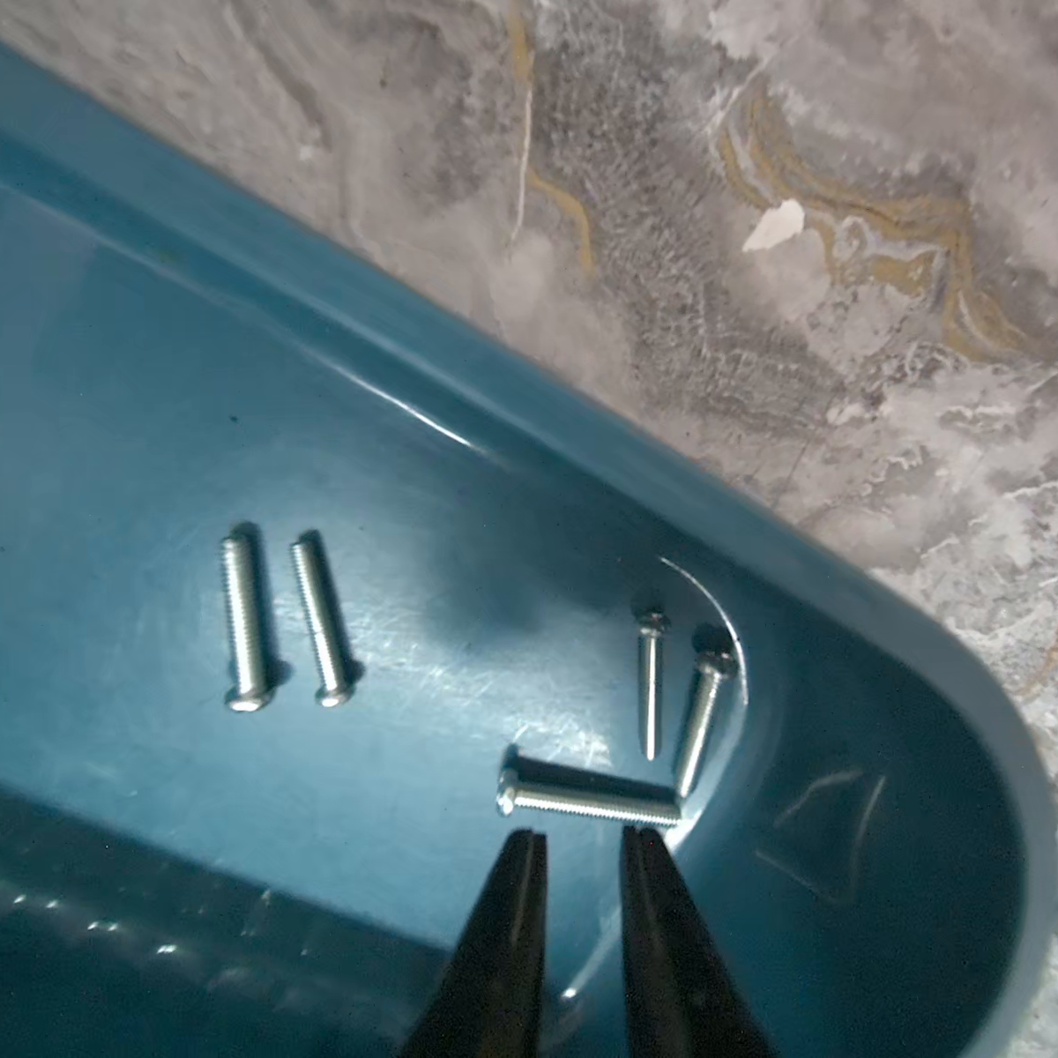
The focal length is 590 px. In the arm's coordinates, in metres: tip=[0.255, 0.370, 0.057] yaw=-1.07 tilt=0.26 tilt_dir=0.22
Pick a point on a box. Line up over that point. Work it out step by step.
Box: at (52, 412)
Going straight down, the gripper lands at: (587, 720)
Error right in the picture: about -0.100 m
Error up in the picture: about 0.065 m
Picture right, in the arm's axes = (cos(yaw), sin(yaw)) = (cos(-1.07), sin(-1.07)) = (0.480, -0.877)
Picture up, in the arm's axes = (-sin(yaw), cos(yaw)) = (0.877, 0.480)
Move = error right * picture right + error up * picture up = -0.100 * (0.480, -0.877) + 0.065 * (0.877, 0.480) = (0.009, 0.119) m
Goal = tip + move = (0.255, 0.370) + (0.009, 0.119) = (0.264, 0.489) m
Distance to move = sqrt(0.009^2 + 0.119^2) = 0.119 m
Lined up before the move (within 0.02 m)? 0.119 >= 0.02, so no
